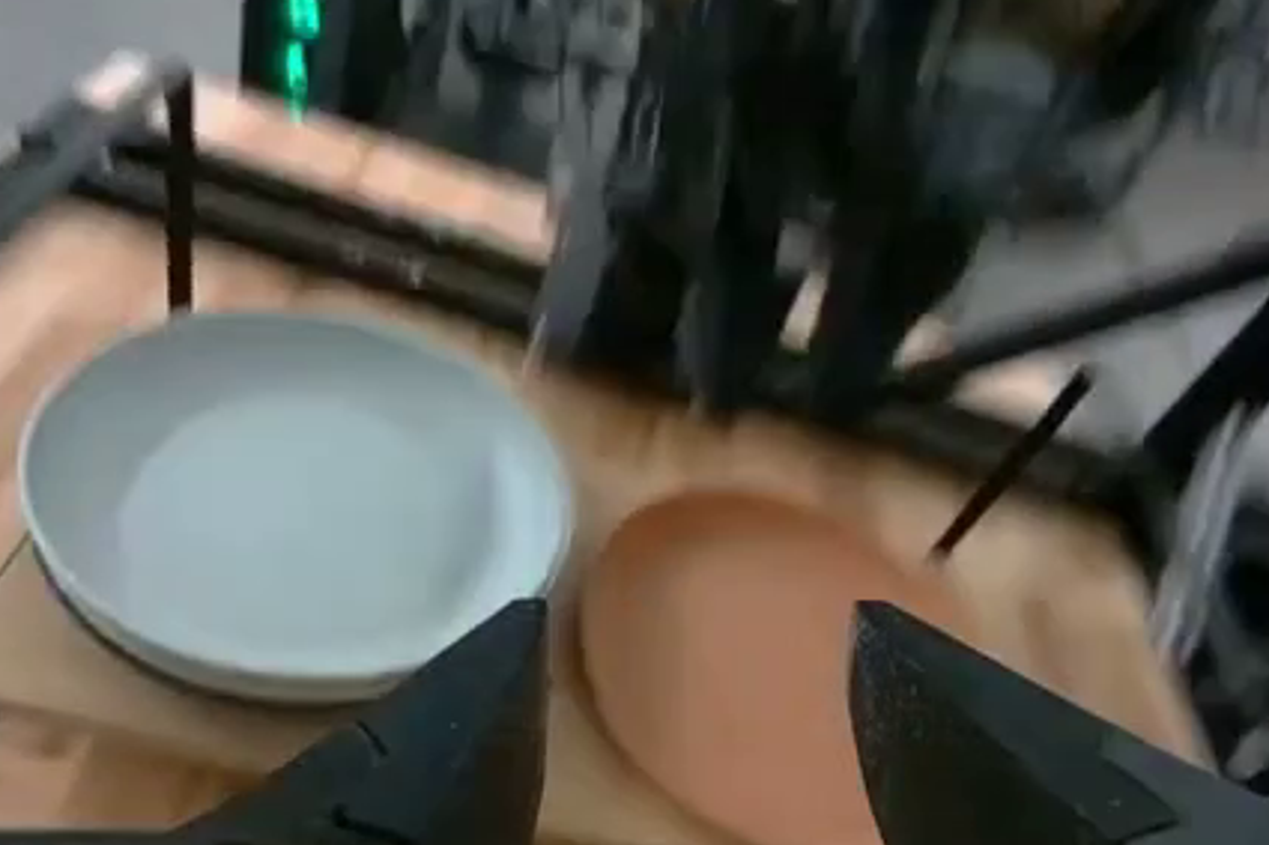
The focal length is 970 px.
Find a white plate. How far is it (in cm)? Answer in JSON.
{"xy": [297, 488], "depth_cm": 38.2}
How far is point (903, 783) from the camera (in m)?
0.088
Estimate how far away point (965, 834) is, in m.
0.077
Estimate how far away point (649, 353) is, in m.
0.606
